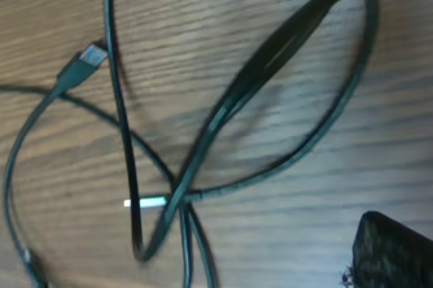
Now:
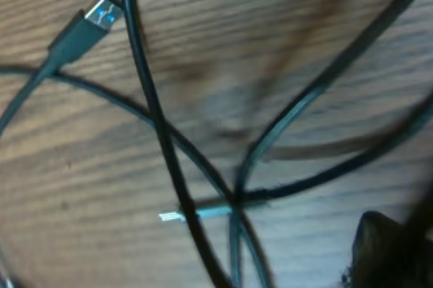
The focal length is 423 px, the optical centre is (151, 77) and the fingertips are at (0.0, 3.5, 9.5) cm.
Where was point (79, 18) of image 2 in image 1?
[77, 57]
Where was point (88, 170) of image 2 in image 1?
[85, 168]
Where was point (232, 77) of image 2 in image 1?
[182, 105]
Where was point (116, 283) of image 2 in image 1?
[103, 257]
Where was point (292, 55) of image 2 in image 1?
[222, 91]
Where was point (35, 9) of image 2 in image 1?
[50, 48]
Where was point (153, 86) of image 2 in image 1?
[124, 108]
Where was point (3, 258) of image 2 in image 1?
[23, 233]
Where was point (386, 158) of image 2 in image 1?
[289, 172]
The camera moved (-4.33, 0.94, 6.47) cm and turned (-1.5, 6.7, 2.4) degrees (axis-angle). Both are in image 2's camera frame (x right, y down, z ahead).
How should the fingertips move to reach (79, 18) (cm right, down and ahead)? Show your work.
Match in image 1: (77, 57)
Lens distortion: small
Without the rotation = (77, 57) rotated by (1.5, -6.7, -2.4) degrees = (24, 49)
Shift in x = 24 − 79 = -55 px
Pixels from centre = 24 − 151 = -127 px
Depth = (focal length × move right − pixels from centre × move ahead) ÷ shift = (423 × (-4.33) − (-127) × 6.47) ÷ (-55) = (-1831.59 − (-821.69)) ÷ (-55) = -1009.9 ÷ (-55) = 18.4 cm
Right of the camera = (x − centre x) × depth ÷ focal length = (79 − 151) × 18.4 ÷ 423 = -3.1 cm
Down from the camera = (y − centre y) × depth ÷ focal length = (18 − 77) × 18.4 ÷ 423 = -2.6 cm
From the fingertips = (right, down, depth) − fingertips = (-3.1, -2.6, 18.4) − (0.0, 3.5, 9.5) = (-3.1, -6.1, 8.9) cm
Between the fingers? no
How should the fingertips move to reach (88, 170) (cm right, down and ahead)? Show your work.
Match in image 1: (85, 168)
Lens distortion: small
Without the rotation = (85, 168) rotated by (1.5, -6.7, -2.4) degrees = (37, 162)
Shift in x = 37 − 88 = -51 px
Pixels from centre = 37 − 151 = -114 px
Depth = (focal length × move right − pixels from centre × move ahead) ÷ shift = (423 × (-4.33) − (-114) × 6.47) ÷ (-51) = (-1831.59 − (-737.58)) ÷ (-51) = -1094.01 ÷ (-51) = 21.5 cm
Right of the camera = (x − centre x) × depth ÷ focal length = (88 − 151) × 21.5 ÷ 423 = -3.2 cm
Down from the camera = (y − centre y) × depth ÷ focal length = (170 − 77) × 21.5 ÷ 423 = 4.7 cm
From the fingertips = (right, down, depth) − fingertips = (-3.2, 4.7, 21.5) − (0.0, 3.5, 9.5) = (-3.2, 1.2, 12.0) cm
Between the fingers? no
